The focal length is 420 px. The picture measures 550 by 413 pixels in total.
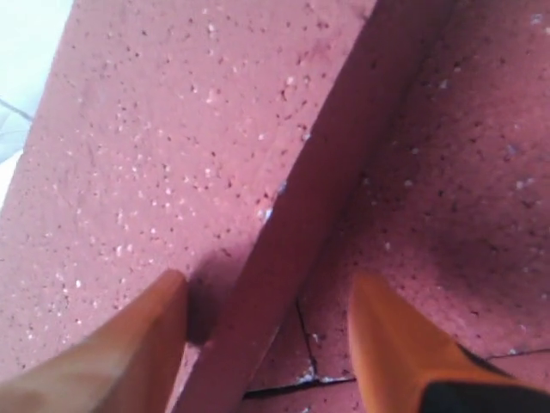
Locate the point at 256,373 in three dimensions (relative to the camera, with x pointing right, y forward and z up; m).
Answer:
(-0.007, 0.167, -0.073)

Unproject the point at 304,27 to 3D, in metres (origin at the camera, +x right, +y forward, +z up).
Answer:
(0.008, 0.113, 0.043)

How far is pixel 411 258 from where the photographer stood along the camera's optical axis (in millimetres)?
139

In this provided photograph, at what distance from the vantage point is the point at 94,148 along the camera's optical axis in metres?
0.15

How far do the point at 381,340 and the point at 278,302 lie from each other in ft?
0.20

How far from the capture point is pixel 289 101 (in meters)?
0.11

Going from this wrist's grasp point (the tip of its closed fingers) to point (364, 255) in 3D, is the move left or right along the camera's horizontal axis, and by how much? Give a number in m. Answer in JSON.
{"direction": "right", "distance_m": 0.032}

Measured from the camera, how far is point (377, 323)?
0.09 m

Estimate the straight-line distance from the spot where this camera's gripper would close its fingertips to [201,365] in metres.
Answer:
0.03

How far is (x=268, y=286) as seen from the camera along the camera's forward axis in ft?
0.45

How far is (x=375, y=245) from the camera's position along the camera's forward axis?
145 millimetres

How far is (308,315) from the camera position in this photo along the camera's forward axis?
157mm

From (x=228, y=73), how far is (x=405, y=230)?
2.98 inches

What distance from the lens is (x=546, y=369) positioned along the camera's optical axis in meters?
0.12

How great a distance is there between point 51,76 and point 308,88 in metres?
0.11

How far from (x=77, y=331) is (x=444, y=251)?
0.427 ft

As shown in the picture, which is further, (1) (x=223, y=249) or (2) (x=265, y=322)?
(2) (x=265, y=322)

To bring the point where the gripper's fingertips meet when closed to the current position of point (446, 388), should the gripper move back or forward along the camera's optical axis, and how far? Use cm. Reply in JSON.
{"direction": "back", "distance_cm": 5.4}

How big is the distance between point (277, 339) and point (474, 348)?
0.227 feet

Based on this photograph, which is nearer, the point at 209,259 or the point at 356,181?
the point at 209,259

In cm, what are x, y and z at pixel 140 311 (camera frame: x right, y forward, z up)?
(-2.8, 9.0, -2.6)

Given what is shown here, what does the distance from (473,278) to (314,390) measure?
6.9 cm

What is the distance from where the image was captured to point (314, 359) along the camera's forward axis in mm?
155

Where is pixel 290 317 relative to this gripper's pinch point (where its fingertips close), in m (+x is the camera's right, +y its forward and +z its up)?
(0.007, 0.040, -0.017)

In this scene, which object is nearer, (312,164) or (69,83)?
(312,164)
